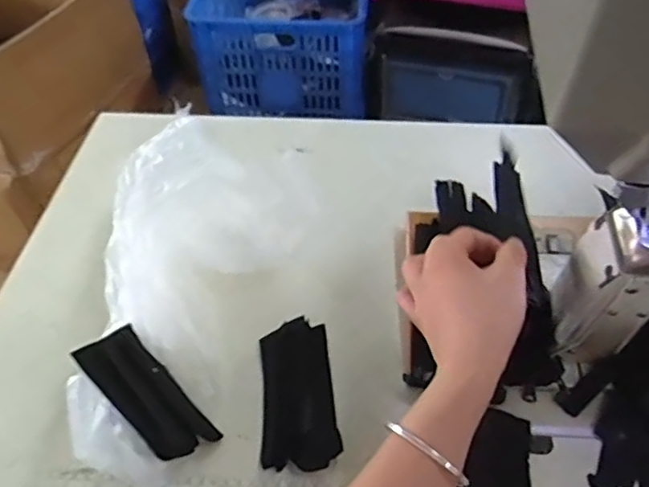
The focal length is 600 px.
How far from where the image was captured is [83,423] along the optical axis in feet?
1.53

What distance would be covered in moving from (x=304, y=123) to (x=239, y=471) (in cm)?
43.1

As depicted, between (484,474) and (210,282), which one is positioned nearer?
(484,474)

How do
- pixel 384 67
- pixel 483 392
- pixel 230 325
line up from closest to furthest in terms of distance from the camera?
pixel 483 392 → pixel 230 325 → pixel 384 67

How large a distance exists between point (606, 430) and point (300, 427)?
24.8 cm

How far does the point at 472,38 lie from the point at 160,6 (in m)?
1.24

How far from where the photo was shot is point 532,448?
1.546 ft

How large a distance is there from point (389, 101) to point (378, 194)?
3.170 ft

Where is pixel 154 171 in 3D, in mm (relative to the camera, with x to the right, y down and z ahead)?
(-158, -67, 565)

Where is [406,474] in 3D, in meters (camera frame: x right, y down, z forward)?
(0.049, 0.136, 0.350)

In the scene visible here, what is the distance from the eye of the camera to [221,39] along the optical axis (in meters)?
1.40

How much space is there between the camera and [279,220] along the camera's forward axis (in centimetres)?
57.8

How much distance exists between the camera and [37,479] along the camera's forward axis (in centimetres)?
47.5

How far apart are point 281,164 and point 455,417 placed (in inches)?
12.53

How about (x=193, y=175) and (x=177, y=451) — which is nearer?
(x=177, y=451)

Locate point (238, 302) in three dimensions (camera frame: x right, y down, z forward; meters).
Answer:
(-0.079, 0.054, 0.552)

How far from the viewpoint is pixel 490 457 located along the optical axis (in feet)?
1.52

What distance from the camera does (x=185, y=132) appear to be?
59.3 cm

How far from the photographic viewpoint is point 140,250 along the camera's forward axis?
546mm

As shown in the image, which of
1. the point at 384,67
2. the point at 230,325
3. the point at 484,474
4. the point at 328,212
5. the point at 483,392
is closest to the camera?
the point at 483,392

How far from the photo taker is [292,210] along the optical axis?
584 mm

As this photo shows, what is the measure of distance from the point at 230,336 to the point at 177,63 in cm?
181.2

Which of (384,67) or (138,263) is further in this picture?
(384,67)
